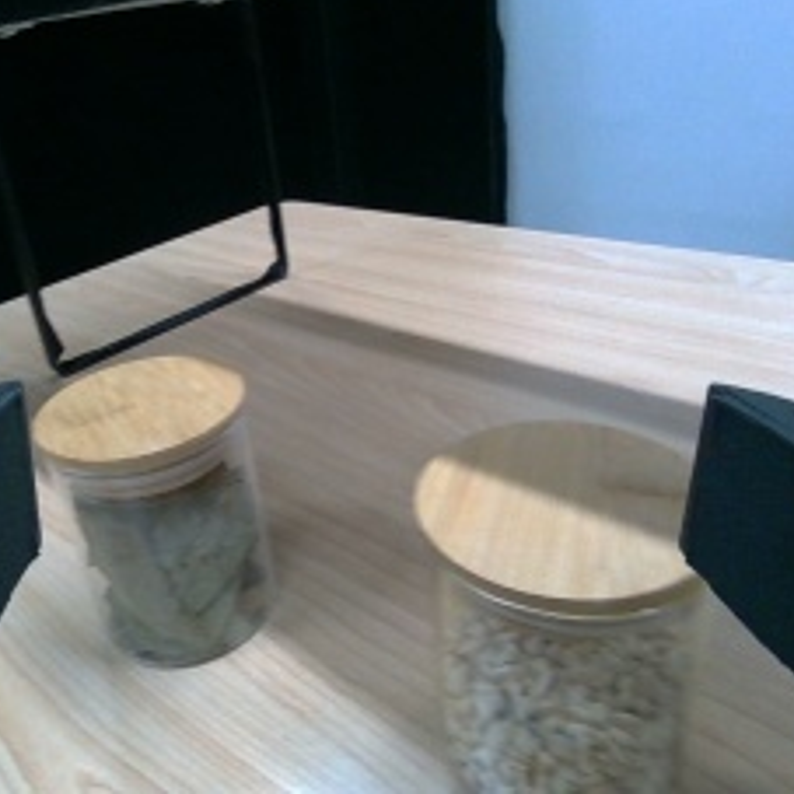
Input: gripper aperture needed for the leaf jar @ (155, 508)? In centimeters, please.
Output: around 5.7 cm
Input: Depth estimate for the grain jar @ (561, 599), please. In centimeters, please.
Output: around 14.8 cm
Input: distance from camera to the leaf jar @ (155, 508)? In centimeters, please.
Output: around 22.4 cm
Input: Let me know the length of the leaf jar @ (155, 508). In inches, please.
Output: around 4.0 in
